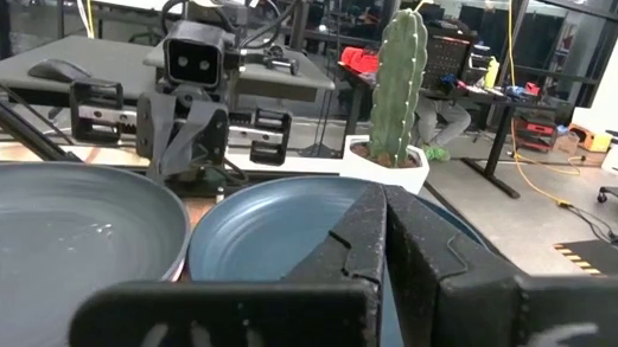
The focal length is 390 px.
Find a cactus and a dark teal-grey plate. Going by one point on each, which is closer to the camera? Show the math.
Cactus: at (402, 56), depth ≈ 53.1 cm
Dark teal-grey plate: at (265, 227), depth ≈ 28.9 cm
Depths: 28.9 < 53.1
Answer: dark teal-grey plate
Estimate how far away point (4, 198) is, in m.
0.26
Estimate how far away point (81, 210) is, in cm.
27.1
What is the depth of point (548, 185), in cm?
341.0
